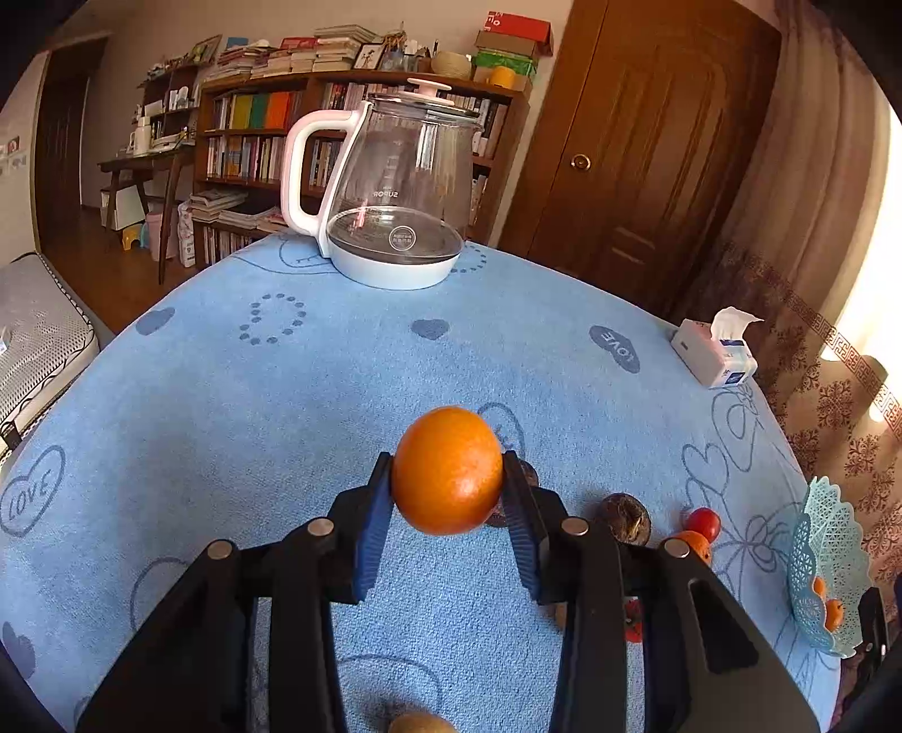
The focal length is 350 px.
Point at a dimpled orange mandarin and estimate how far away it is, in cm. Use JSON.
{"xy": [446, 467], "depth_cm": 10.0}
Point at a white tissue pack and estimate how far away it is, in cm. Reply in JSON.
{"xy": [715, 352], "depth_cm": 33.6}
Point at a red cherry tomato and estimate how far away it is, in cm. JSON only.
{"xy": [703, 520], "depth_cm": 17.9}
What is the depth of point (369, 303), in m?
0.295
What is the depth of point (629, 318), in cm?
42.1
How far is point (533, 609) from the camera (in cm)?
14.3
